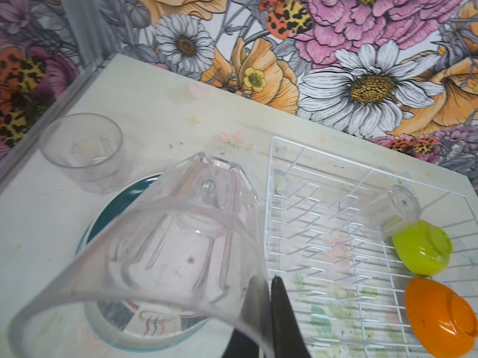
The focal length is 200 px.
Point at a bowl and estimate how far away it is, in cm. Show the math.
Location: (442, 315)
Edges: (414, 333), (464, 299)
Span in pixels = sqrt((464 - 414)^2 + (333 - 299)^2) = 60 px
Real span: about 9.8 cm
Depth = focal length * real span / span in pixels = 200 * 9.8 / 60 = 32.7 cm
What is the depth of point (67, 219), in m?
0.29
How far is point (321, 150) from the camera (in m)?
0.53
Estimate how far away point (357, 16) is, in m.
0.39
